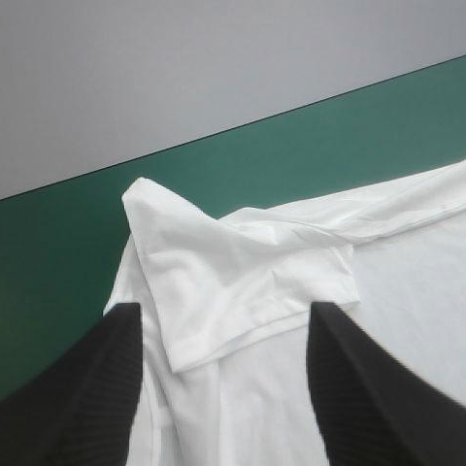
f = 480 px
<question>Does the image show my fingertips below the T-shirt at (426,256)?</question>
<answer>Yes.</answer>
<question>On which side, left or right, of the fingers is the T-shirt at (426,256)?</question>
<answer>Right, I think.</answer>
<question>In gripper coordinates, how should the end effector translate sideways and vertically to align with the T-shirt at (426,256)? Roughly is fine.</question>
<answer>Move the gripper 0.19 m right and 0.13 m down.</answer>
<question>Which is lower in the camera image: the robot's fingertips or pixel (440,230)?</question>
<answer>In the camera image, the robot's fingertips appear lower than pixel (440,230).</answer>
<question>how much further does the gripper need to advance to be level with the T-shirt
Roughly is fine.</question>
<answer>Still 0.31 m.</answer>
